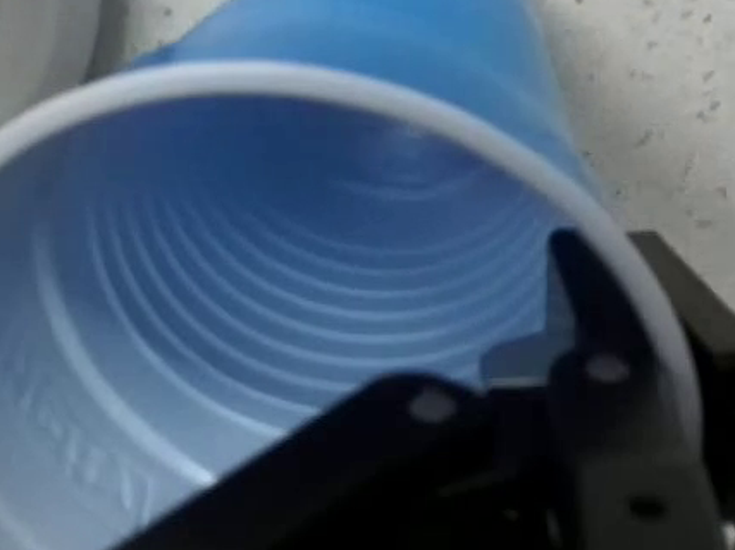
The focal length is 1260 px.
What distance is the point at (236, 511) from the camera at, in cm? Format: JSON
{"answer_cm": 10.6}
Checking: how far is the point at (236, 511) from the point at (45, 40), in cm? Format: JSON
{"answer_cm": 17.6}
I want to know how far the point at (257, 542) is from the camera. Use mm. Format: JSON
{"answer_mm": 102}
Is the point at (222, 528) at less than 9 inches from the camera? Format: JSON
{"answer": true}
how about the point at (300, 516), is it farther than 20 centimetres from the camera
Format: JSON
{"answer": false}
